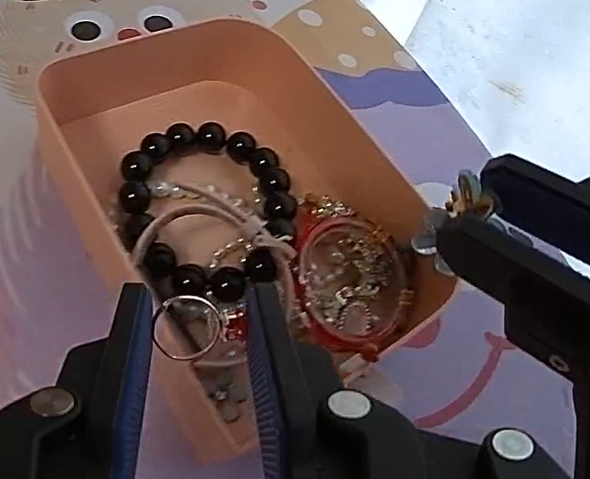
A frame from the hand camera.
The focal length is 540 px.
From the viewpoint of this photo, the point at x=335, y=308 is 237 millimetres away.
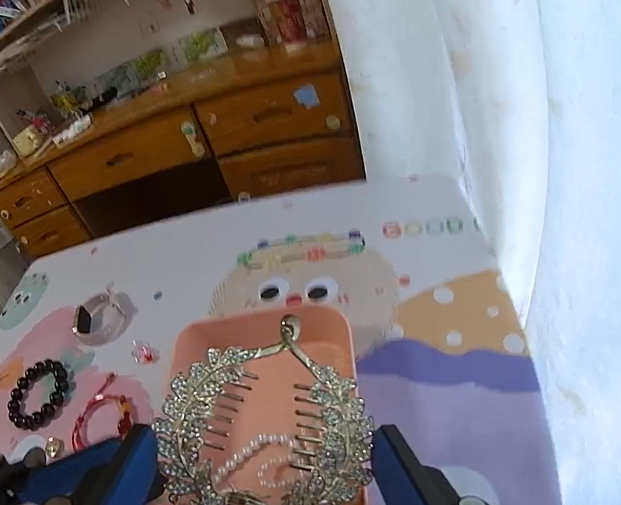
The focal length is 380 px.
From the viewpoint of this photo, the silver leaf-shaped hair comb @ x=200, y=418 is 112 millimetres away.
